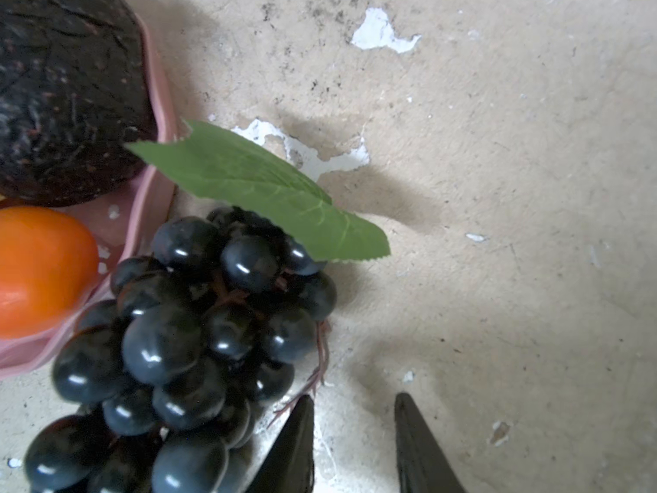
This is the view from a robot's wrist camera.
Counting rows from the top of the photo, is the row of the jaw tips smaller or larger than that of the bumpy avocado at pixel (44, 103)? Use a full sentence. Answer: The row number is larger for the jaw tips.
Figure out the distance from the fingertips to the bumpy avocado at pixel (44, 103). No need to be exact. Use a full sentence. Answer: From the end effector fingertips to the bumpy avocado at pixel (44, 103) it is 0.13 m.
